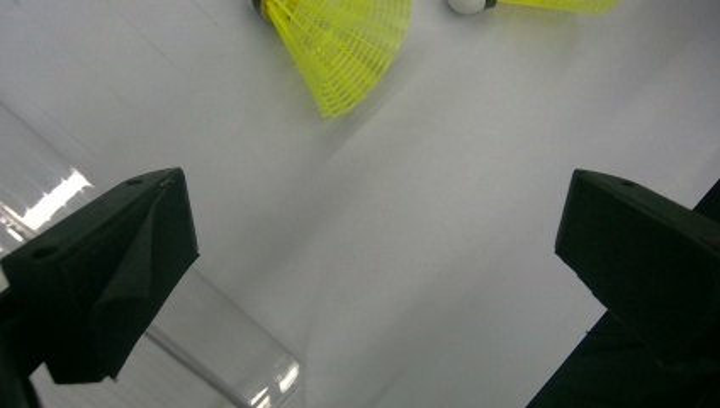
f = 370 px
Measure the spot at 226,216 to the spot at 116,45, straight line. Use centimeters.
10.0 centimeters.
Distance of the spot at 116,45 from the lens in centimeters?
18.0 centimeters.
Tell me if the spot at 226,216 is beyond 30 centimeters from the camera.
No.
